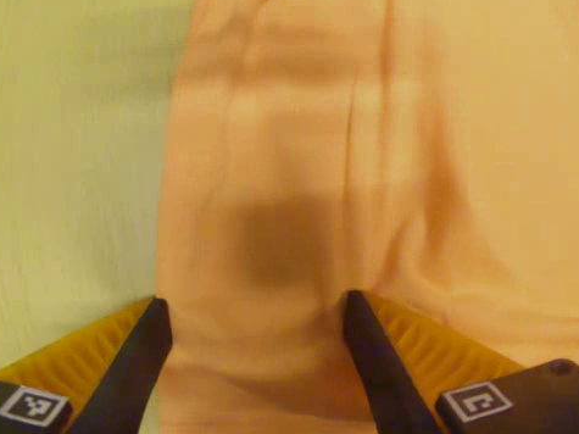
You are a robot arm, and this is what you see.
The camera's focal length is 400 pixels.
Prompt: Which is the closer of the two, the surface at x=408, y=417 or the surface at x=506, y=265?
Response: the surface at x=408, y=417

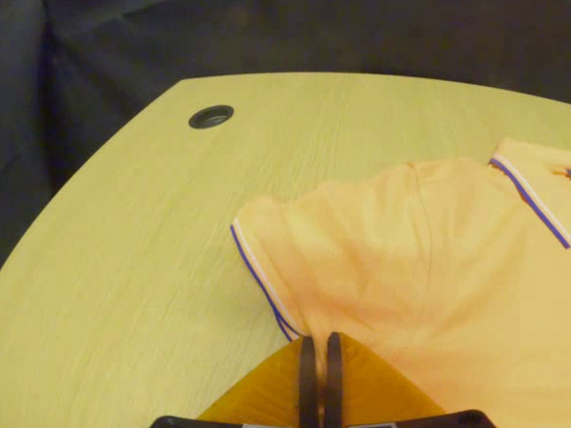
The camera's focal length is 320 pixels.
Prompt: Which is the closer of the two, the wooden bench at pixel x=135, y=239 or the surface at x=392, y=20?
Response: the wooden bench at pixel x=135, y=239

